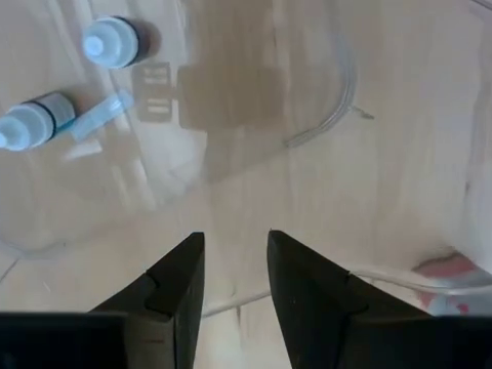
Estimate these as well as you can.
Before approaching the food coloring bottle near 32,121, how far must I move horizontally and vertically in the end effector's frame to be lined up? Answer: Go 0.090 meters left and 0.033 meters up.
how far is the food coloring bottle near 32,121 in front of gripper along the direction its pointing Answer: About 0.054 meters, forward only.
